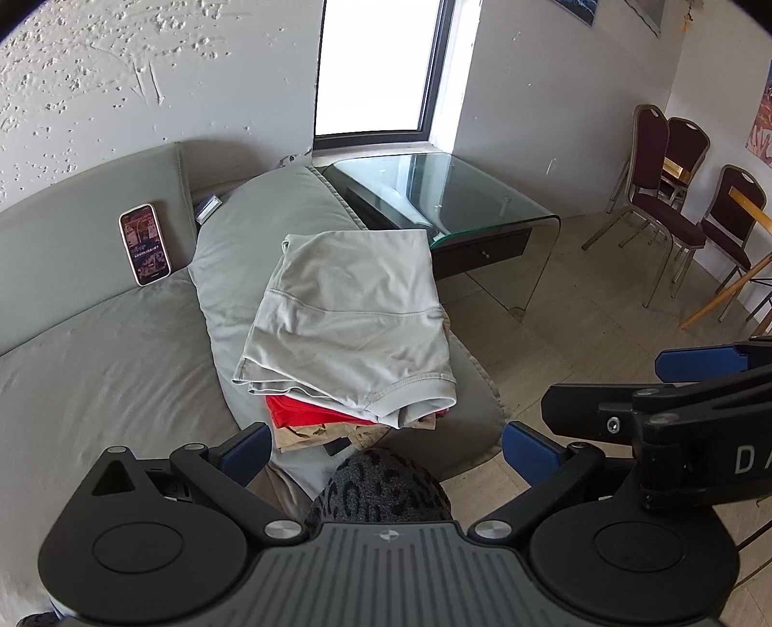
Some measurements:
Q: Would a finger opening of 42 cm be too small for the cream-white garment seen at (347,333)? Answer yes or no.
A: No
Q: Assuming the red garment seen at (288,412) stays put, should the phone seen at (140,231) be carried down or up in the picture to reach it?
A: Down
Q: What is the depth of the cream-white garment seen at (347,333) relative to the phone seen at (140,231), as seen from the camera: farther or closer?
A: Closer
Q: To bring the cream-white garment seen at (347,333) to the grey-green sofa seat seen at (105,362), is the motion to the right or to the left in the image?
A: Left
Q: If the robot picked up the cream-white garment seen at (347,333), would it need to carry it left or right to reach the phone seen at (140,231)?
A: Left
